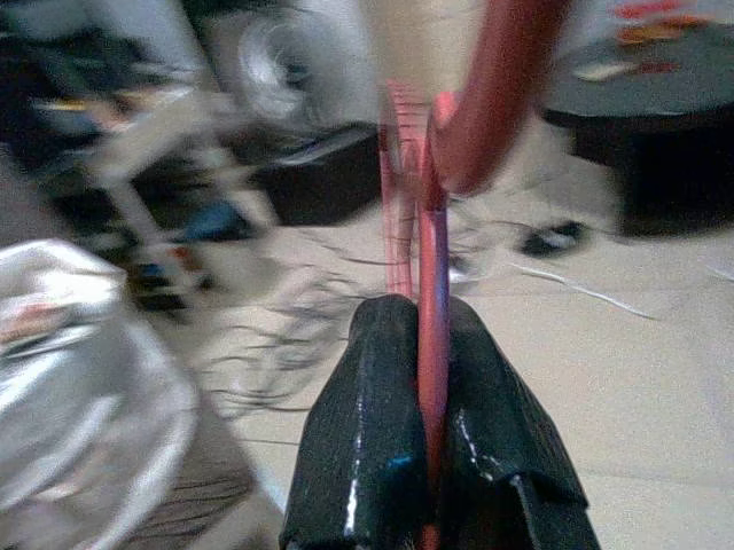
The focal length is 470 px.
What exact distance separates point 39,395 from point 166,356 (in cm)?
26.3

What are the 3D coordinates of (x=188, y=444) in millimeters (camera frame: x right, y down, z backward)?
(-271, 252, -693)

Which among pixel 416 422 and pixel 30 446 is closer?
pixel 416 422

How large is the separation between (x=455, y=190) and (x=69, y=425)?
61.8 cm

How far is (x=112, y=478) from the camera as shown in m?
0.586

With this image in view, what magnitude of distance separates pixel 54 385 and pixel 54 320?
7.2 centimetres

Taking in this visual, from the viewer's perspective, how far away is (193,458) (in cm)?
67.4

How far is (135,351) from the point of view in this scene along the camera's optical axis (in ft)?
2.187

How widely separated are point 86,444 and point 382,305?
0.610 metres

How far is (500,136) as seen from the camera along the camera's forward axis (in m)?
0.061

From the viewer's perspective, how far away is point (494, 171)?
64mm

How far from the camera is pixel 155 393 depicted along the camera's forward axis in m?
0.677

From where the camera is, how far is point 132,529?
1.996 ft

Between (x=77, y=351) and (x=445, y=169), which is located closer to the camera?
(x=445, y=169)

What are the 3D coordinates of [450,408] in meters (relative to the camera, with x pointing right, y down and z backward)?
(0.011, 0.018, -0.063)

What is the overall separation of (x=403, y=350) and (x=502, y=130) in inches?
1.35

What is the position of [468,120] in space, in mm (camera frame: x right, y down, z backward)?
(13, -20, -61)

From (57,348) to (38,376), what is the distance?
0.033 metres

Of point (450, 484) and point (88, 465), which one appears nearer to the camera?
point (450, 484)

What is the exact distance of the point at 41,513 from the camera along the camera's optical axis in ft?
1.726

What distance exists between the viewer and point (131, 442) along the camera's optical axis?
0.613 meters
